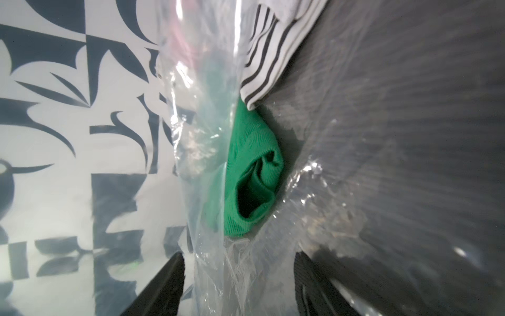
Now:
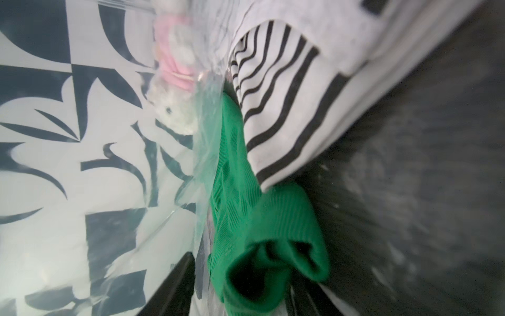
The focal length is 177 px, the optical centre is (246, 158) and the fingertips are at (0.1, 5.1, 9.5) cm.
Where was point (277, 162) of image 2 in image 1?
[257, 89]
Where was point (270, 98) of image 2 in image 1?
[255, 54]
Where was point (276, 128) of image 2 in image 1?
[257, 72]
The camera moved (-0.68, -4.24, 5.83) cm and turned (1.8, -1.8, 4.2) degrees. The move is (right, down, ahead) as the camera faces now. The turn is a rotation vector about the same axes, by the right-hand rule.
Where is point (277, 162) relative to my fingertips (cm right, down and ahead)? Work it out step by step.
In image 1: (257, 89)
Lens distortion: small, but non-square pixels can throw off triangulation
Depth by eye ≈ 7.5 cm
Right of the camera = (x − centre x) × depth / focal length = (277 − 246) × 7.5 / 177 = 1.3 cm
Down from the camera = (y − centre y) × depth / focal length = (162 − 158) × 7.5 / 177 = 0.2 cm
From the fingertips = (right, down, depth) − fingertips = (1.3, 0.2, 7.5) − (0.1, 5.1, 9.5) = (1.2, -4.9, -2.0) cm
Between the fingers? no
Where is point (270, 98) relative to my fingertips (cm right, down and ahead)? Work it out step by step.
In image 1: (255, 54)
Lens distortion: small, but non-square pixels can throw off triangulation
Depth by eye ≈ 8.4 cm
Right of the camera ≈ 1.2 cm
Down from the camera ≈ -2.6 cm
From the fingertips = (right, down, depth) − fingertips = (1.2, -2.6, 8.4) − (0.1, 5.1, 9.5) = (1.1, -7.7, -1.1) cm
Between the fingers? no
